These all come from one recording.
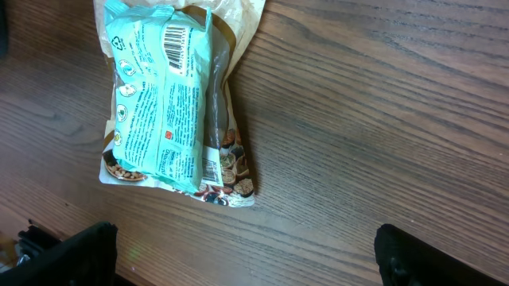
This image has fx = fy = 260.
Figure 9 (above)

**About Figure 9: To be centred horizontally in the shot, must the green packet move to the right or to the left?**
Right.

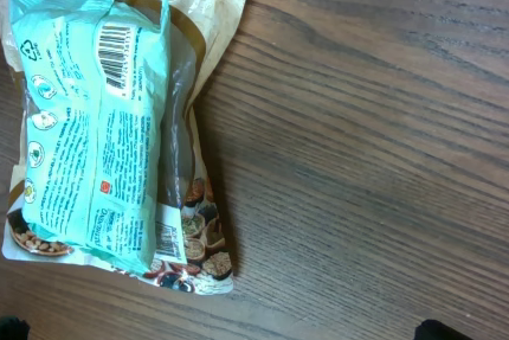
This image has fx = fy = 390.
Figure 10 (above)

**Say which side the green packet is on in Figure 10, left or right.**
Left.

